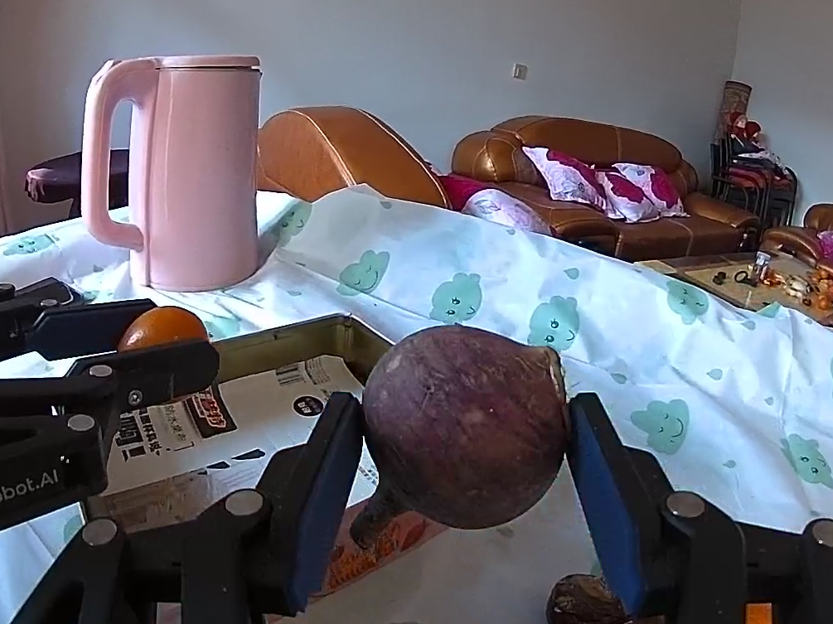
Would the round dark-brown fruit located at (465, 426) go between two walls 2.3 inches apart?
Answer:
yes
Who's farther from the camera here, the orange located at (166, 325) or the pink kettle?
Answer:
the pink kettle
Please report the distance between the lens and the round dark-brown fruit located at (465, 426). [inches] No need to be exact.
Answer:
about 4 inches
